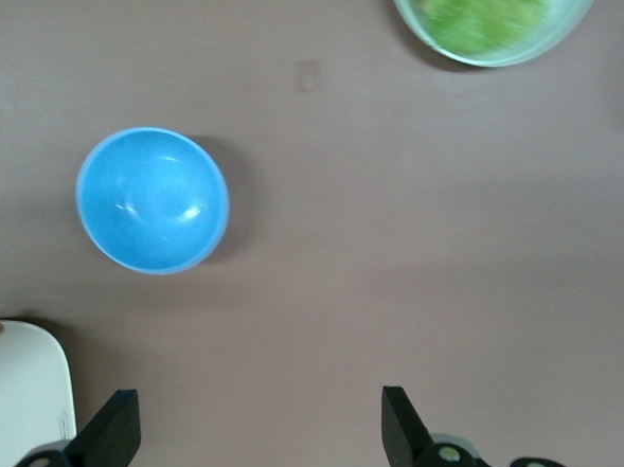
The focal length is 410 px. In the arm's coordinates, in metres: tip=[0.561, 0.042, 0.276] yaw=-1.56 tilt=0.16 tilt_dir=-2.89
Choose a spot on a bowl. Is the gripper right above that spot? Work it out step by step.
Bowl: pixel (152, 194)
Going straight down, the gripper lands at: (267, 235)
Error right in the picture: about -0.115 m
Error up in the picture: about 0.047 m
Picture right, in the arm's axes = (cos(yaw), sin(yaw)) = (cos(-1.56), sin(-1.56)) = (0.011, -1.000)
Picture up, in the arm's axes = (-sin(yaw), cos(yaw)) = (1.000, 0.011)
Move = error right * picture right + error up * picture up = -0.115 * (0.011, -1.000) + 0.047 * (1.000, 0.011) = (0.046, 0.116) m
New position = tip + move = (0.561, 0.042) + (0.046, 0.116) = (0.607, 0.158) m
Distance to move = sqrt(0.046^2 + 0.116^2) = 0.125 m
Lined up (within 0.02 m)? 0.125 >= 0.02, so no
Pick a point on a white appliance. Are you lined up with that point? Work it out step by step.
White appliance: pixel (7, 378)
Going straight down, the gripper lands at: (267, 235)
Error right in the picture: about -0.245 m
Error up in the picture: about -0.111 m
Picture right, in the arm's axes = (cos(yaw), sin(yaw)) = (cos(-1.56), sin(-1.56)) = (0.011, -1.000)
Picture up, in the arm's axes = (-sin(yaw), cos(yaw)) = (1.000, 0.011)
Move = error right * picture right + error up * picture up = -0.245 * (0.011, -1.000) + (-0.111) * (1.000, 0.011) = (-0.114, 0.244) m
New position = tip + move = (0.561, 0.042) + (-0.114, 0.244) = (0.447, 0.286) m
Distance to move = sqrt((-0.114)^2 + 0.244^2) = 0.269 m
Lined up (within 0.02 m)? 0.269 >= 0.02, so no
